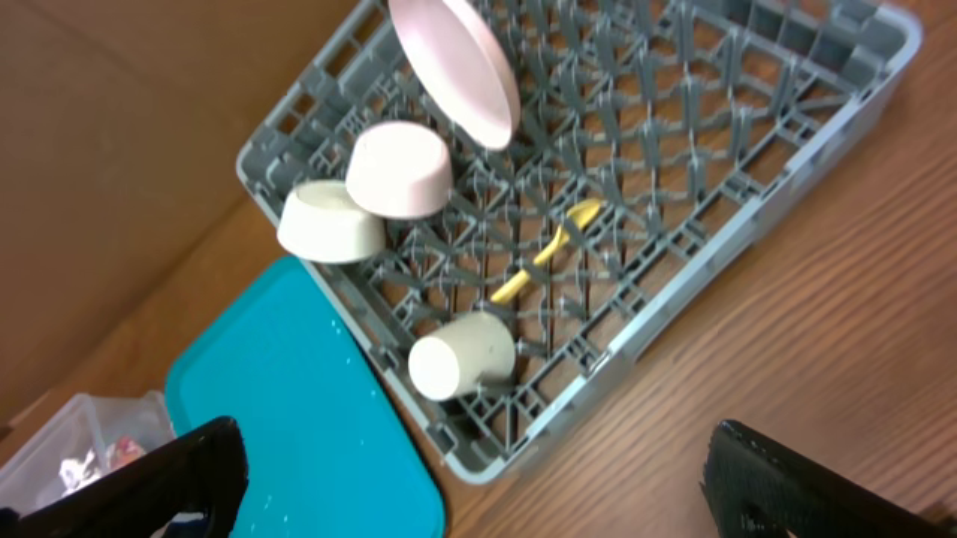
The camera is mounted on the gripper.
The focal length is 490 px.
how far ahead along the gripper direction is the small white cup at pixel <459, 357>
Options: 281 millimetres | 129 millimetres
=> 281 millimetres
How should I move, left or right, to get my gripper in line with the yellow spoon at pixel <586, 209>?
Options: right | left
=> right
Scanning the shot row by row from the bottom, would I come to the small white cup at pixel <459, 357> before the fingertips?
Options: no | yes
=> no
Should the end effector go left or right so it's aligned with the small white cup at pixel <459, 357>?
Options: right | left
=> left
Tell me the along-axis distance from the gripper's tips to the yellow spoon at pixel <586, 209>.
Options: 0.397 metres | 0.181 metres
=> 0.397 metres
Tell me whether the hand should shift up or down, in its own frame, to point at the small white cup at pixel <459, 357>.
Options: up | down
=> down
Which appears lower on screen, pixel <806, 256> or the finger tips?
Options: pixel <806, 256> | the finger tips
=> the finger tips
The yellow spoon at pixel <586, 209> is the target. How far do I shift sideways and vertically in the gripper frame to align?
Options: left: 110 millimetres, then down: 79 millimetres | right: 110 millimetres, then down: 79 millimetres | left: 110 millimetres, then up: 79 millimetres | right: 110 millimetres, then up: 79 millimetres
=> right: 110 millimetres, then down: 79 millimetres
